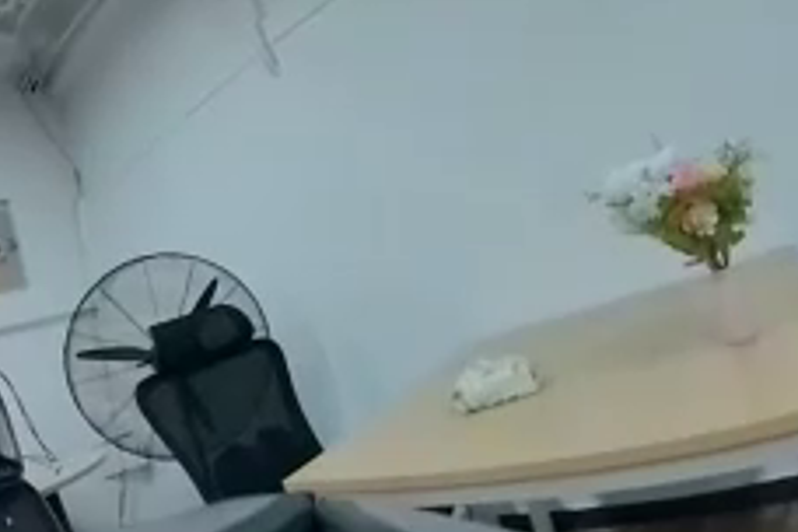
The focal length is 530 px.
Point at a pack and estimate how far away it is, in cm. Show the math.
Location: (491, 379)
Edges: (454, 388), (537, 376)
Apparent size = √((537 − 454)² + (388 − 376)²) = 84 px
Actual size ≈ 15.9 cm
Depth = focal length × actual size ÷ apparent size = 530 × 15.9 ÷ 84 = 100.3 cm
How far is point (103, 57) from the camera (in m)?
2.785
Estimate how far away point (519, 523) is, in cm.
159.0
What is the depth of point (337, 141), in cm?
197.8
